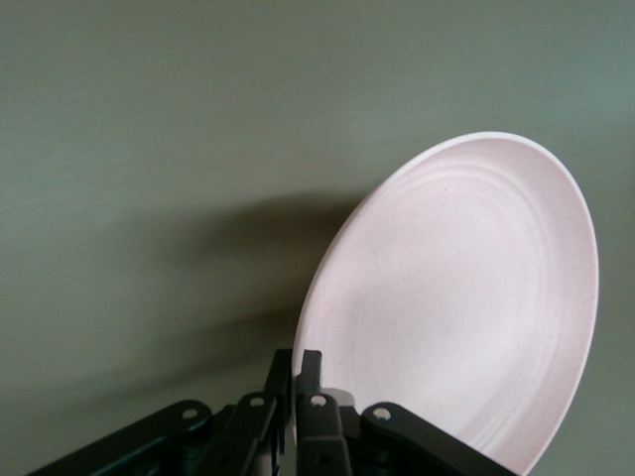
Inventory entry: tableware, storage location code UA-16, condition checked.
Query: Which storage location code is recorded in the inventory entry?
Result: UA-16
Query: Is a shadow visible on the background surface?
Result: Yes, a dark shadow is visible on the background surface.
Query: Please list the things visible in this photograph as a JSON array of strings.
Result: ["plate", "black gripper", "plain grey-green surface"]
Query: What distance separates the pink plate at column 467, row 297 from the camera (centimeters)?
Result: 19.6
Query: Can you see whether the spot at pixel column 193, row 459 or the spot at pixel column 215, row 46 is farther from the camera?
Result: spot at pixel column 215, row 46
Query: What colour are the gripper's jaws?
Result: Black
